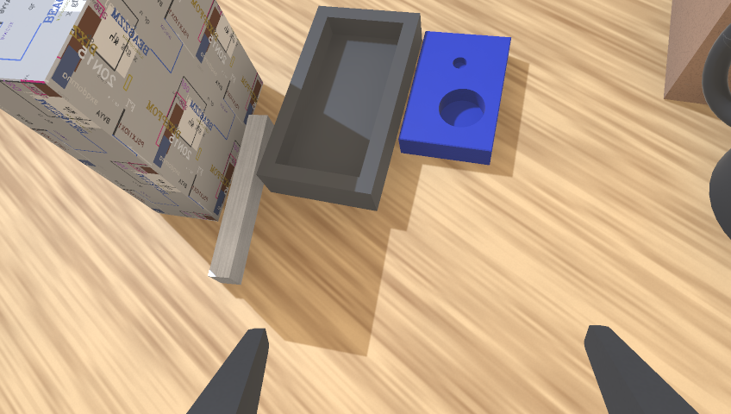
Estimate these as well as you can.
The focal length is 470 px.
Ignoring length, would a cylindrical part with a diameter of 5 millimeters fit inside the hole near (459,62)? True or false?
true
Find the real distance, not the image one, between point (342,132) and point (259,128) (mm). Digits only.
50
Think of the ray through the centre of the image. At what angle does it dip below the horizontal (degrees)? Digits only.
65
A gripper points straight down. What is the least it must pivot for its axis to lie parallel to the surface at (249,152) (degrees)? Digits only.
90
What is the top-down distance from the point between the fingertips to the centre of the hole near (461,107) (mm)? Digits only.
140
